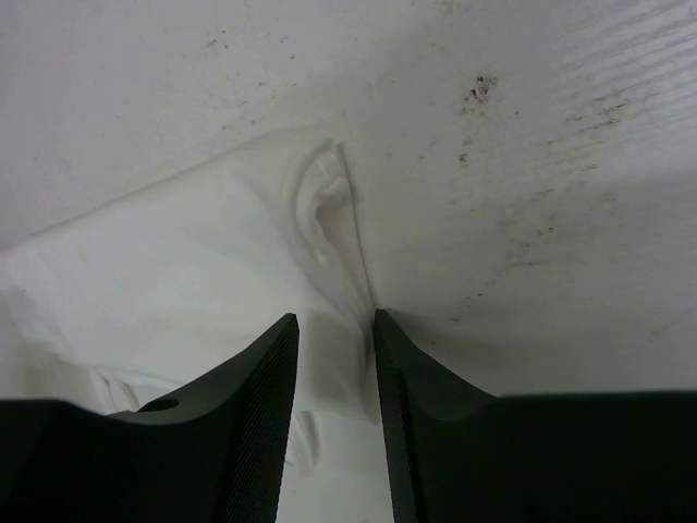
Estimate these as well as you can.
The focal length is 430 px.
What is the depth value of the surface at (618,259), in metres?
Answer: Roughly 0.104 metres from the viewpoint.
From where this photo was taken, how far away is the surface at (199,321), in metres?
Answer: The surface at (199,321) sits about 0.208 metres away.
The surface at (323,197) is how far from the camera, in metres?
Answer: 0.147 metres or so.
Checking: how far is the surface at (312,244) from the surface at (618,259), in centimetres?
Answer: It comes to 9.4 centimetres.
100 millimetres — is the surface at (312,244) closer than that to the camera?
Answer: Nope
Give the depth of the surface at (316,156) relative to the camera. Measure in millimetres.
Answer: That's 150 millimetres.
